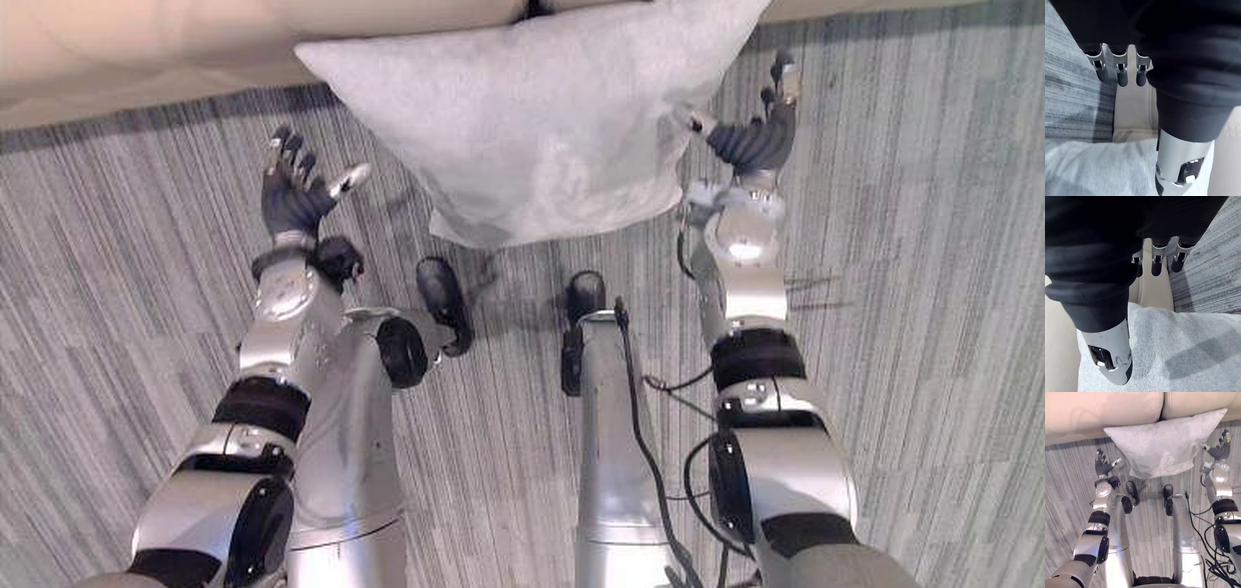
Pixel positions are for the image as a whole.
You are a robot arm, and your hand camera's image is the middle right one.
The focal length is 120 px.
Is the point at (1156,364) set back farther from the camera than the point at (1108,303)? True or false?

True

How far apart, point to point, are the point at (1178,375) and the point at (1150,235) (meters)?

0.135 meters

dist the point at (1187,223) to the point at (1160,249) (meters)?

0.083 meters

The point at (1178,375): more than 0.22 meters from the lens or not? True or false?

False

Tell me which of the point at (1160,249) and the point at (1187,223) is more distant from the lens.

The point at (1160,249)

Estimate, in the real 3D scene, the distance from the point at (1156,364) to the point at (1108,303). Answer in meters.

0.111 meters

